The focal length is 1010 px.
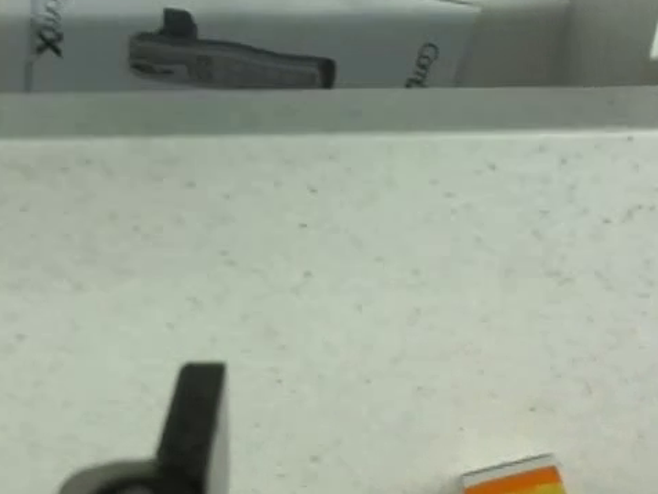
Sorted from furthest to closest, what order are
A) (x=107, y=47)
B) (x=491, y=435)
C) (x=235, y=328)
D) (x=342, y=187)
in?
(x=107, y=47)
(x=491, y=435)
(x=235, y=328)
(x=342, y=187)

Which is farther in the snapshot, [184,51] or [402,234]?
[184,51]

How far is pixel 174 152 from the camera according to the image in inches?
12.32

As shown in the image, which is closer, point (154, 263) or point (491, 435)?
point (154, 263)

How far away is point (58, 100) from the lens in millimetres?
324

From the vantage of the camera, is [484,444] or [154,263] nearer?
[154,263]

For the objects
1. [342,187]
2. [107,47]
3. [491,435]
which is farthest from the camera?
[107,47]

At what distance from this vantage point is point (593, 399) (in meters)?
0.398

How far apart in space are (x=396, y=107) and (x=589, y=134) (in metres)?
0.061

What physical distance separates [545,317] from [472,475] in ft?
0.284

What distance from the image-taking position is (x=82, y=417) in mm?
381

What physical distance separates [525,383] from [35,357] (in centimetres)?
18.4

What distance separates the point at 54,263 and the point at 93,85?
0.155 meters

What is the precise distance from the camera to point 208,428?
5.19 inches

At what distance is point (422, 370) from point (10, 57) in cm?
23.6

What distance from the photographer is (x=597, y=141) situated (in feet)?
1.060

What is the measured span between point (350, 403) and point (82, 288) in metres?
0.112

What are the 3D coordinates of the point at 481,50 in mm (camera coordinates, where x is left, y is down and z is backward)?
(-70, -90, -471)

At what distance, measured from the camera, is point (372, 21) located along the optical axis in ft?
1.496

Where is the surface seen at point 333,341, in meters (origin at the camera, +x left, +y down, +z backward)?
(-0.002, 0.034, -0.367)

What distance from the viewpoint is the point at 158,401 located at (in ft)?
1.246

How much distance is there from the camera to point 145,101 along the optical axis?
326mm

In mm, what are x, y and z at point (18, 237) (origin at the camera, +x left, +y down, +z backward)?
(102, -3, -329)
